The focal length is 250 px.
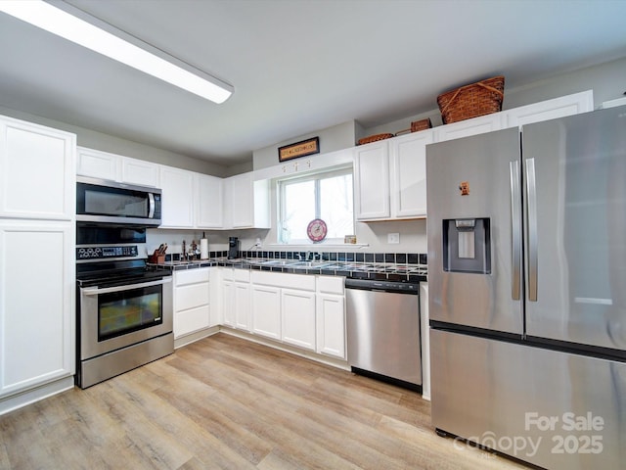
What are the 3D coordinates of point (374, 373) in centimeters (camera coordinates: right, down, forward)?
(52, 119, 215)

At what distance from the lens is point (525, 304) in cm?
131

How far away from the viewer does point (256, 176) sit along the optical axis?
3.41 metres

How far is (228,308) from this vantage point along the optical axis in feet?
10.3

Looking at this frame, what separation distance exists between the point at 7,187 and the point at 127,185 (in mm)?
933

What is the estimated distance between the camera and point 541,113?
177 centimetres

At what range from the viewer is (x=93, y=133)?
112 inches

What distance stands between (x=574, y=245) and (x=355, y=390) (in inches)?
67.6

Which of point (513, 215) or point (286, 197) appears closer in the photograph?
point (513, 215)

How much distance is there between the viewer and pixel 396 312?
6.50 feet

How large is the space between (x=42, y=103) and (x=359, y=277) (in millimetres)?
3229

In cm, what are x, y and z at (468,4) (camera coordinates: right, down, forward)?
(85, -126, 137)

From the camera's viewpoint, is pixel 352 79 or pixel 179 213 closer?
pixel 352 79

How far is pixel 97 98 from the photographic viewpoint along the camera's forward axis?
218cm

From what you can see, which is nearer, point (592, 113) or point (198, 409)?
point (592, 113)

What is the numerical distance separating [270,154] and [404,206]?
2.02 metres

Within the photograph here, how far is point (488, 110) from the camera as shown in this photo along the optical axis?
1.94m

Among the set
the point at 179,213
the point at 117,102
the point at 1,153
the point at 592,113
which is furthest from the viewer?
the point at 179,213

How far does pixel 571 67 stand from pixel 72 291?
4.38 metres

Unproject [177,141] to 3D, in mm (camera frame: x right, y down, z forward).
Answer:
(-1738, -1198, 3215)

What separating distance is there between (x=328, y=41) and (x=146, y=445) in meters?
2.74

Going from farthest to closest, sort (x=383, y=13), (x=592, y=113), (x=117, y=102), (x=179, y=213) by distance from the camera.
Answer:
(x=179, y=213)
(x=117, y=102)
(x=383, y=13)
(x=592, y=113)

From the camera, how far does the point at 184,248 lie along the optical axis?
3580 millimetres
